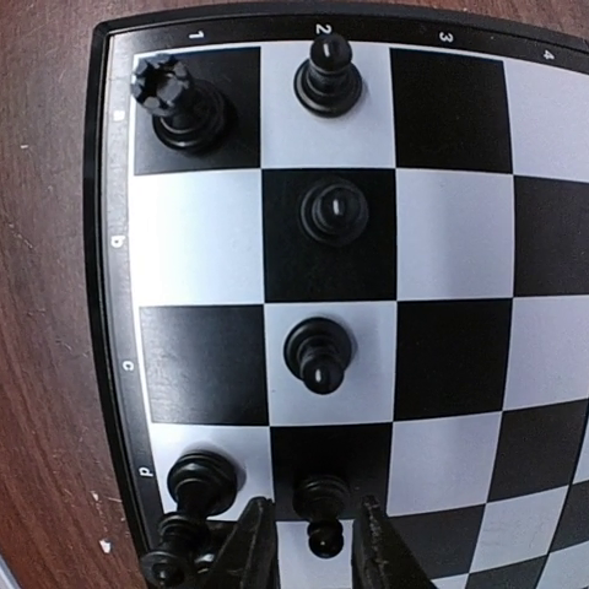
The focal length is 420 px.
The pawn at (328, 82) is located 9.9 cm from the end effector's fingertips.
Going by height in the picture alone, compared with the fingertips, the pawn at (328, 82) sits higher.
